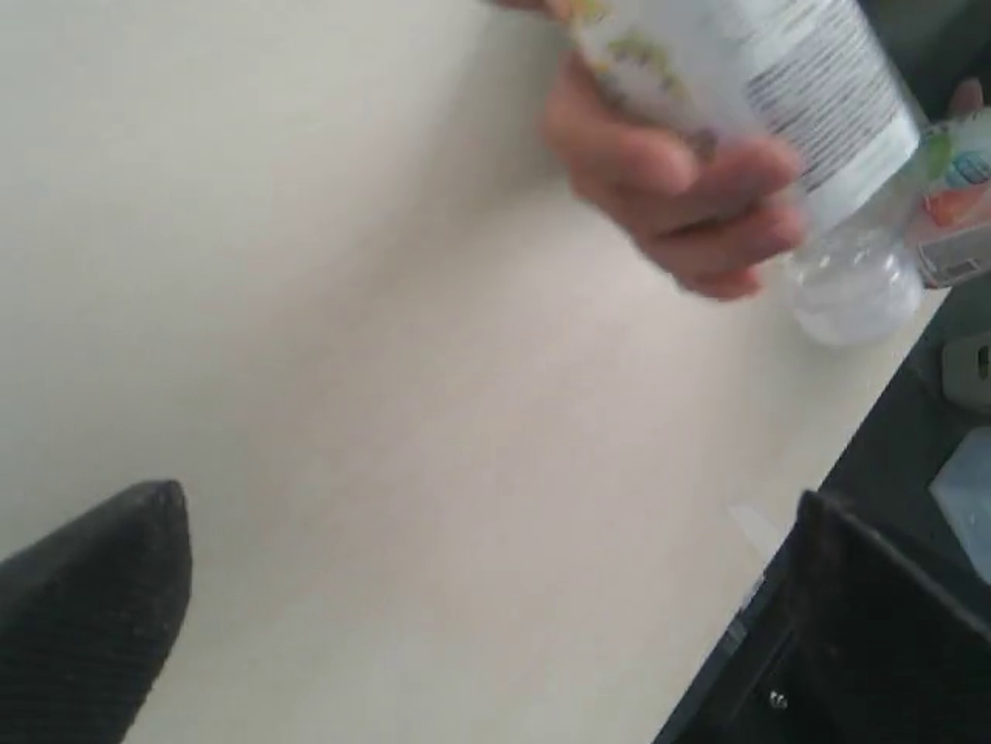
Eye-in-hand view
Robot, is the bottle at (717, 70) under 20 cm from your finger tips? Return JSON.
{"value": true}
